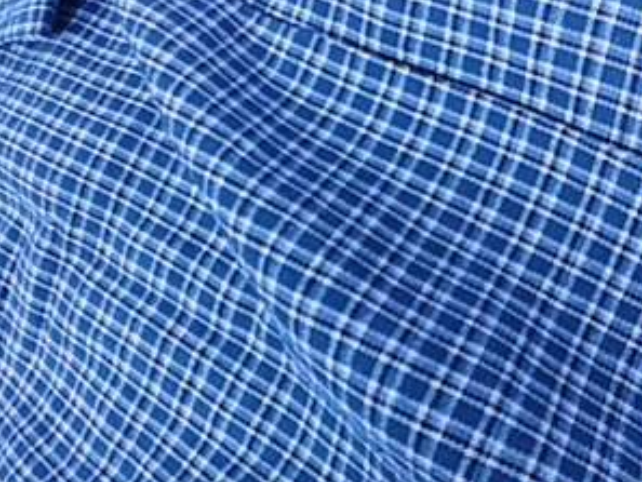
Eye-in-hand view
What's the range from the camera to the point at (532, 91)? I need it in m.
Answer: 0.130
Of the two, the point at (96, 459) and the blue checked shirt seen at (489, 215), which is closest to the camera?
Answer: blue checked shirt seen at (489, 215)
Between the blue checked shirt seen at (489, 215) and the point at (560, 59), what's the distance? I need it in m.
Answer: 0.031
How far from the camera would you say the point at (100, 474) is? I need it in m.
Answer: 0.156
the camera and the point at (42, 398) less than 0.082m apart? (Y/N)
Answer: N
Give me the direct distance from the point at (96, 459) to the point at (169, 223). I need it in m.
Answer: 0.055
